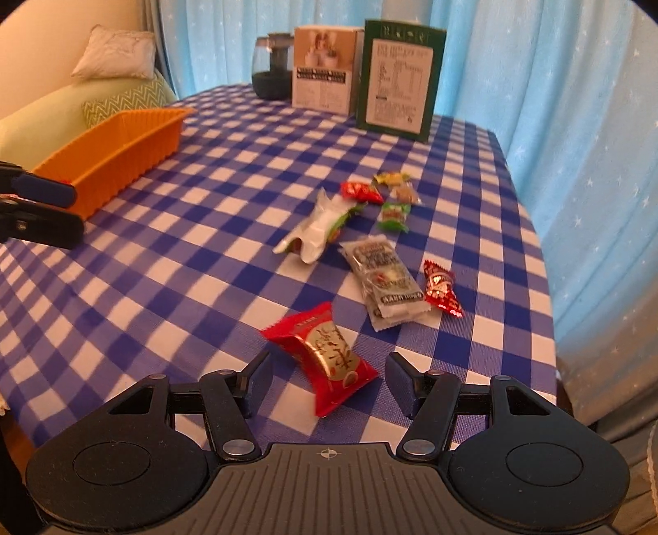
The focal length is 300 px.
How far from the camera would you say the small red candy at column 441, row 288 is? Roughly 228 millimetres.
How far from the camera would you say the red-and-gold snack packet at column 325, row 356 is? Roughly 173 millimetres.
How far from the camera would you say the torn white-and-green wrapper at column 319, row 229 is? Roughly 263 millimetres.
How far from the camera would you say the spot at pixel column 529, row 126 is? Roughly 566 millimetres.
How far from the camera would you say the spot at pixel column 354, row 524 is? Roughly 38 millimetres.
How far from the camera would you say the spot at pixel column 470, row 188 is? Roughly 368 millimetres.
